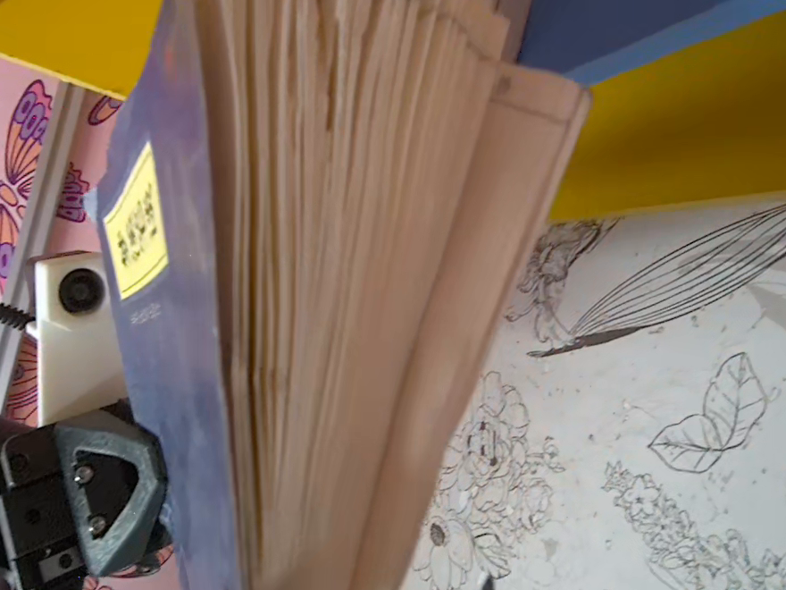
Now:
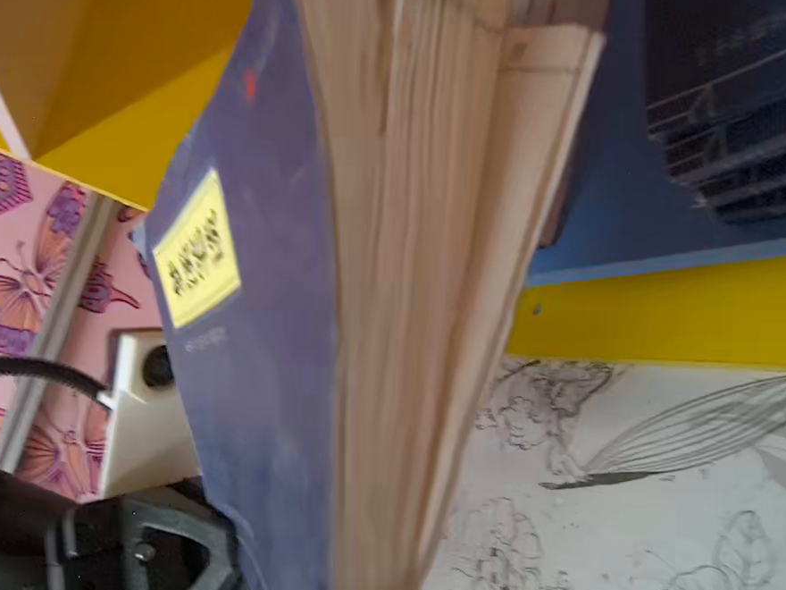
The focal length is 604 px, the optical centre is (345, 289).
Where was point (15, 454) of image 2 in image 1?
[8, 368]
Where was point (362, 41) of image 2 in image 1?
moved
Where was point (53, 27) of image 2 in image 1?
out of view
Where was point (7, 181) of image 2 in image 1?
out of view
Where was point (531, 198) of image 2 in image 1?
moved
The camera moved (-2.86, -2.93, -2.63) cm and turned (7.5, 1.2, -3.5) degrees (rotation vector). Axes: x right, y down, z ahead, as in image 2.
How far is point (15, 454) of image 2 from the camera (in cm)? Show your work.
Match in image 1: (8, 368)
Lens distortion: small, but non-square pixels can throw off triangulation
Estimated depth: about 71.0 cm
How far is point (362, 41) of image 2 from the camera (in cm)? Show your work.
Match in image 1: it moved, so can't triangulate
Estimated depth: about 8.8 cm
